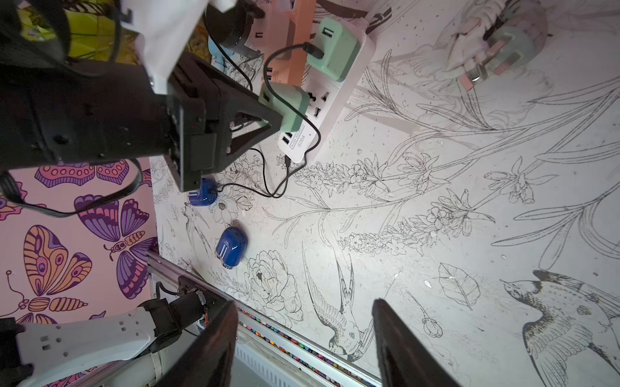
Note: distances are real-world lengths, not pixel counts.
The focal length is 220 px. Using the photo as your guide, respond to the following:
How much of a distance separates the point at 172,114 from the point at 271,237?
0.901 feet

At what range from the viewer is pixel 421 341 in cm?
26.1

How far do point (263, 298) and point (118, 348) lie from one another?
8.97 inches

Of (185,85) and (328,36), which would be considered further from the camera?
(328,36)

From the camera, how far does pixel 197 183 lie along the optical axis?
0.156 m

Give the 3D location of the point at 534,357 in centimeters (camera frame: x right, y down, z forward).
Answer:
(21.7, 14.8, 20.5)

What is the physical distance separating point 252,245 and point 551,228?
392 mm

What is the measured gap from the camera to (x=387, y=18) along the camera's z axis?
0.238 m

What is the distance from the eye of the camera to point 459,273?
0.755 feet

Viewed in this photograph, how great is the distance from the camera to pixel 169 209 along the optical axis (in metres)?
0.589

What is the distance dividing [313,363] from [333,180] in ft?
0.954

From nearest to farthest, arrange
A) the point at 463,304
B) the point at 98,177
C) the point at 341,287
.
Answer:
the point at 463,304
the point at 341,287
the point at 98,177

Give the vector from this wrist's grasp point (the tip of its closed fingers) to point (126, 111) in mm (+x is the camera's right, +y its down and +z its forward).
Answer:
(-105, -93, 32)

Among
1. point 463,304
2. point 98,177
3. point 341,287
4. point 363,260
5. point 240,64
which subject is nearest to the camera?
point 463,304

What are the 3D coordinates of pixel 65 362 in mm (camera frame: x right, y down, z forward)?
(-299, 202, 273)

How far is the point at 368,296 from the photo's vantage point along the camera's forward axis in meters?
0.293

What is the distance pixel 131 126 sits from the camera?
5.14 inches

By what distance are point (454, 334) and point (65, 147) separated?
0.361m

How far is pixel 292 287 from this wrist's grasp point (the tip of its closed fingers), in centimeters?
29.3

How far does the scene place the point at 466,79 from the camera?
0.671 feet

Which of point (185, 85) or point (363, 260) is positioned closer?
point (185, 85)

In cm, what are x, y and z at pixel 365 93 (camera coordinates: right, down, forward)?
(7.3, -10.8, 26.1)

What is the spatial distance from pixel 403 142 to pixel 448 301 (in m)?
0.172

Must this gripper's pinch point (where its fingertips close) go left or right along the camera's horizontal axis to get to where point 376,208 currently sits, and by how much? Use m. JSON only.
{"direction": "right", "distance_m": 0.090}

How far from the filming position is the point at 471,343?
0.232m

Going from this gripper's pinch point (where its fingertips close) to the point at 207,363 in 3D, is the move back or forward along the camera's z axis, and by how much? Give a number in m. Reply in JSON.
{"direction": "back", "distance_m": 0.027}

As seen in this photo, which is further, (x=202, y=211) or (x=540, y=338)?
(x=202, y=211)
